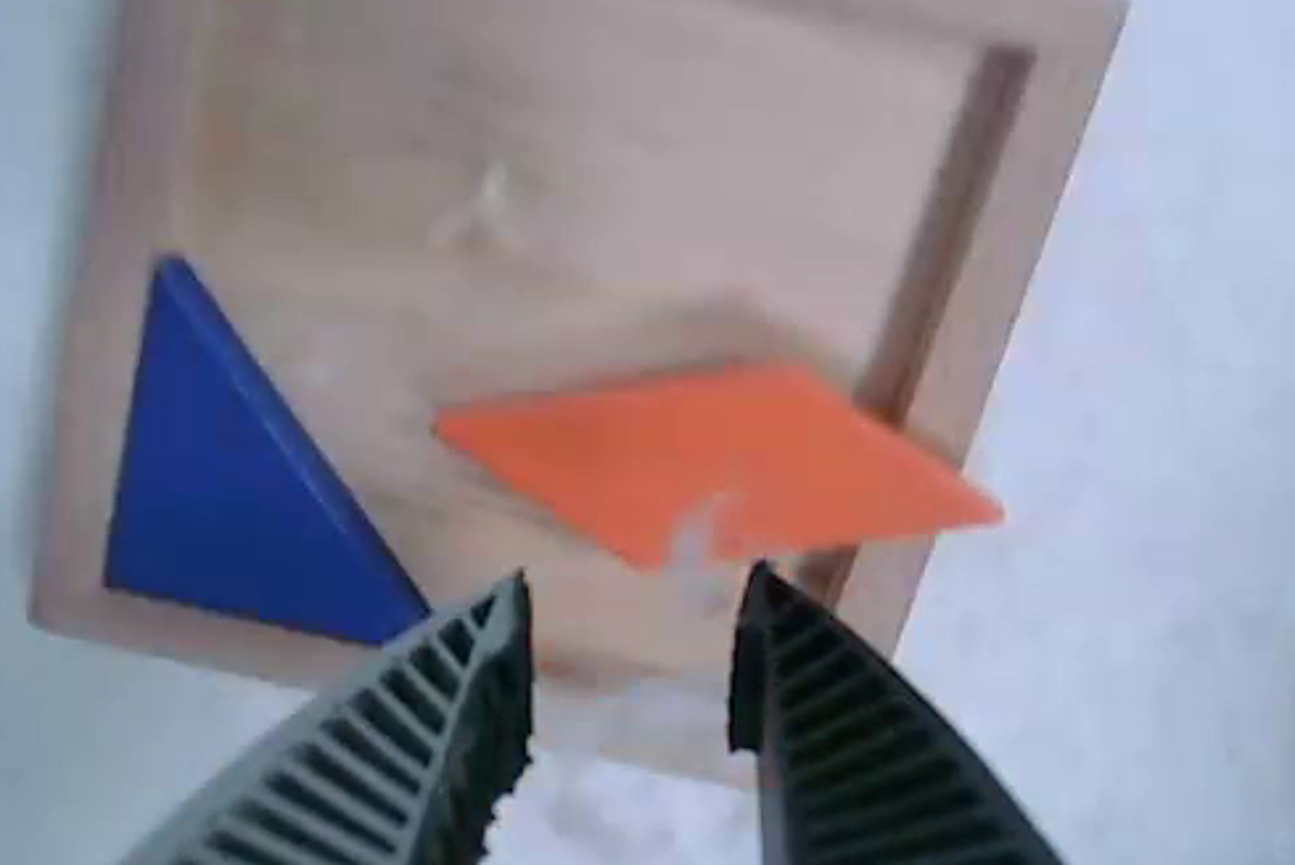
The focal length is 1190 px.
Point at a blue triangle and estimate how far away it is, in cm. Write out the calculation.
Location: (225, 464)
Edges: (106, 571), (302, 431)
Apparent size = √((302 - 106)² + (571 - 431)²) = 241 px
Real size ≈ 3.5 cm
Distance = focal length × real size / apparent size = 1190 × 3.5 / 241 = 17.3 cm
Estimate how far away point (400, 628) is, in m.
0.171
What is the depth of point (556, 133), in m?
0.158
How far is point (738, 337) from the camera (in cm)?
16.5
